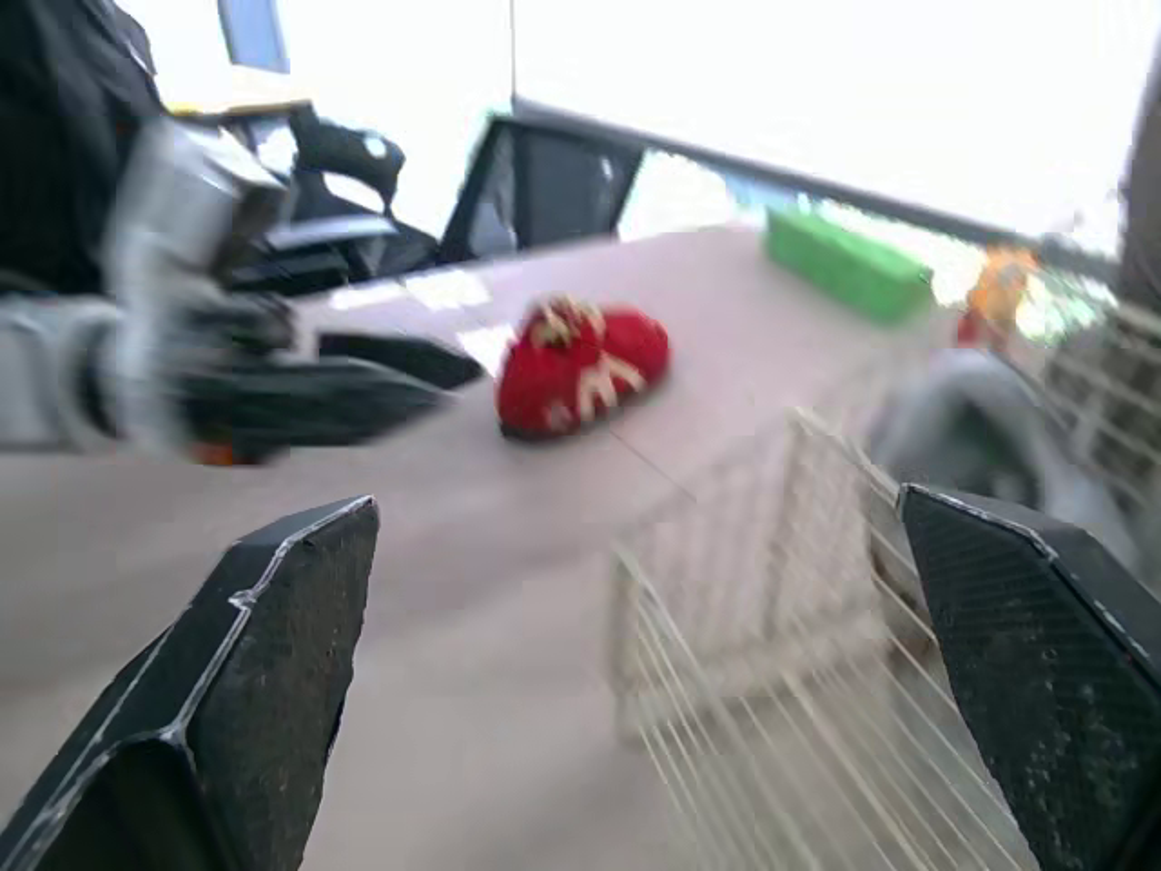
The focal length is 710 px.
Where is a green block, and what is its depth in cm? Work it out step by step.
Location: (860, 271)
Edges: (829, 293), (860, 236)
Apparent span = √((860 − 829)² + (293 − 236)²) = 65 px
True span ≈ 5.7 cm
Depth = focal length × true span ÷ apparent span = 710 × 5.7 ÷ 65 = 62.3 cm
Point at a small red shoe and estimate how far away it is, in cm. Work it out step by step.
Location: (577, 362)
Edges: (583, 305), (583, 425)
Apparent span = 425 − 305 = 120 px
True span ≈ 7.6 cm
Depth = focal length × true span ÷ apparent span = 710 × 7.6 ÷ 120 = 45.0 cm
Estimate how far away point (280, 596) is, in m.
0.07
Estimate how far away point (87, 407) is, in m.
0.27
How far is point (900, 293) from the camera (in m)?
0.60
